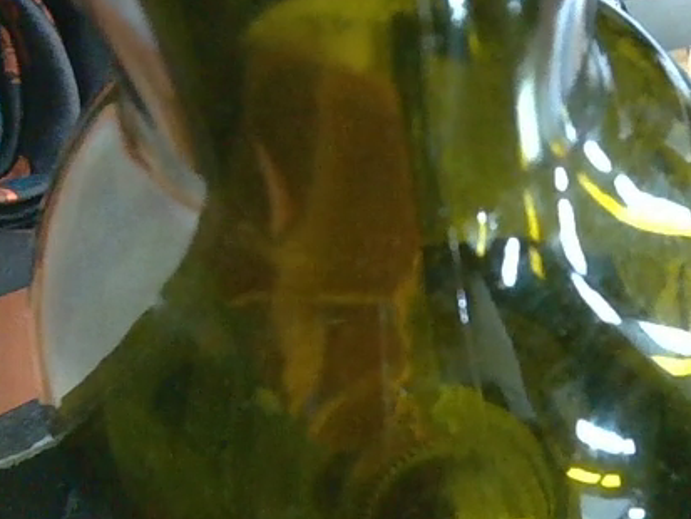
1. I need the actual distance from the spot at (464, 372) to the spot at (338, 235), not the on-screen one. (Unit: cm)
That's roughly 1.7cm.
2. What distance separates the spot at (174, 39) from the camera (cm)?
Roughly 5.5cm from the viewpoint.
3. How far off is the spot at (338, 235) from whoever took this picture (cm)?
Around 6.3cm.
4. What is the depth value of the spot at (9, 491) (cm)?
The depth is 7.0cm.
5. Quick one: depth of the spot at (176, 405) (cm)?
I'd say 7.2cm.
